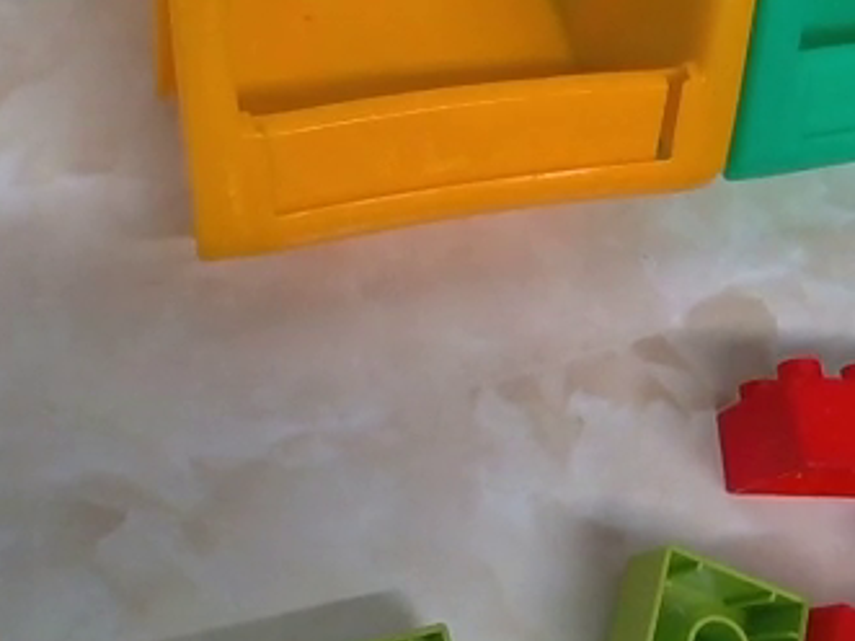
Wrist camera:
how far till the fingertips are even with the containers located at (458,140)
126 mm from the fingertips.
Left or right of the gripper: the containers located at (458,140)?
Pretty sure it's right.
